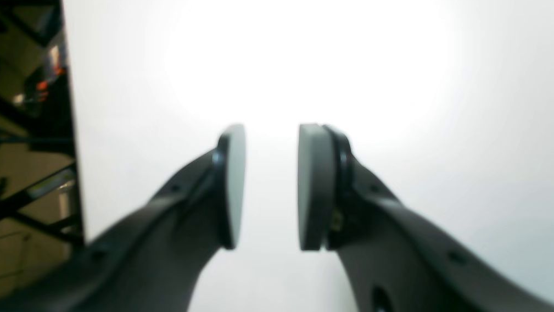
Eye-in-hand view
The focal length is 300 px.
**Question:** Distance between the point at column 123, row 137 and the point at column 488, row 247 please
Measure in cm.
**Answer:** 32.6

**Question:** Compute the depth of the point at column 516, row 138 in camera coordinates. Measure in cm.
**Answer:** 14.8

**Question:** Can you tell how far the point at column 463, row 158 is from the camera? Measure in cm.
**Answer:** 15.8

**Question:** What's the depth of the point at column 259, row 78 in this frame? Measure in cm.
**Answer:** 23.3

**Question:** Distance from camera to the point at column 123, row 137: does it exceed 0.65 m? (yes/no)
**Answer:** no

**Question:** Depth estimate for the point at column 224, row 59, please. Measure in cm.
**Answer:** 25.4

